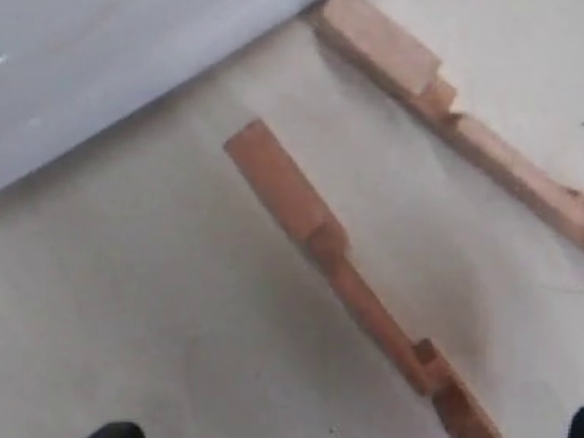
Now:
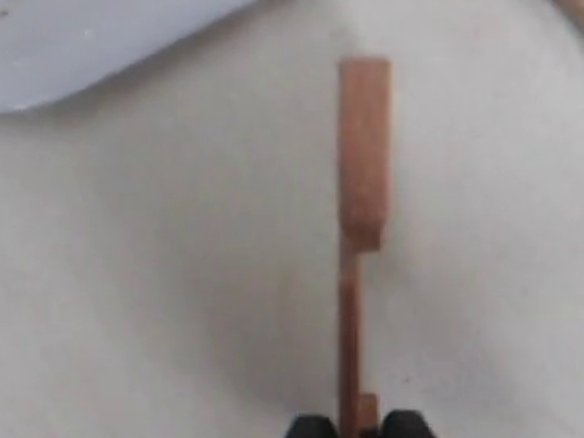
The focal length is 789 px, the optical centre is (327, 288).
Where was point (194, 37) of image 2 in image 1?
[90, 144]
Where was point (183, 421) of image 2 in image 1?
out of view
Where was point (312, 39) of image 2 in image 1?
[194, 138]
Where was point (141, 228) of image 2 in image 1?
[55, 315]
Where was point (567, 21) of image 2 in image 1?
[412, 109]
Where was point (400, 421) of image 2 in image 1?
on the gripper
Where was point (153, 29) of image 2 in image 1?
[51, 140]
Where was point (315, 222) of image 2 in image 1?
[213, 296]
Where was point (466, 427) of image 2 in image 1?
out of view
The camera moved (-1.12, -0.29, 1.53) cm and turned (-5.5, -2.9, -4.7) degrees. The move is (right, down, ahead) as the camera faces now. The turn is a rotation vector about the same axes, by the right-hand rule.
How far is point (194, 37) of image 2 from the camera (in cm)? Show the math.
Same point in image 1: (90, 144)
Lens distortion: small
Without the rotation = (90, 144) rotated by (5.5, 2.9, 4.7) degrees = (144, 49)
Parallax in x = 144 - 194 = -50 px
Pixels from centre = 144 - 327 = -183 px
Depth = (focal length * move right - pixels from centre * move ahead) / parallax = (789 * (-1.12) - (-183) * 1.53) / (-50) = (-883.68 - (-279.99)) / (-50) = -603.69 / (-50) = 12.1 cm
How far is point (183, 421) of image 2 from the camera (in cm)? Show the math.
Same point in image 1: out of view, so can't triangulate
Depth by eye ≈ 14.6 cm
